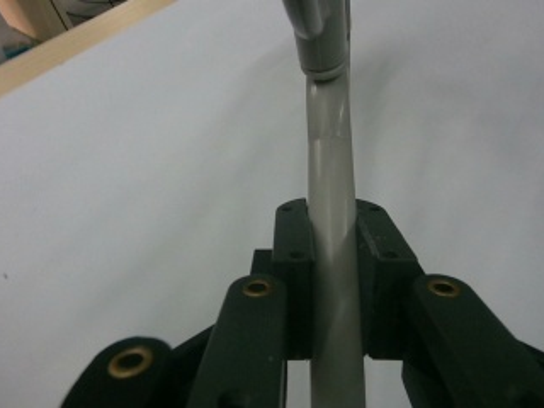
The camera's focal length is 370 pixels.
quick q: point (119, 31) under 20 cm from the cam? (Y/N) N.
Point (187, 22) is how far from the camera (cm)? 39.0
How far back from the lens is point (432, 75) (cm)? 30.2
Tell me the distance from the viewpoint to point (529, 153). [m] 0.243
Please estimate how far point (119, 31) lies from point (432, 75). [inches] 12.4
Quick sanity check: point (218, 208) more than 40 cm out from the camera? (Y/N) N.
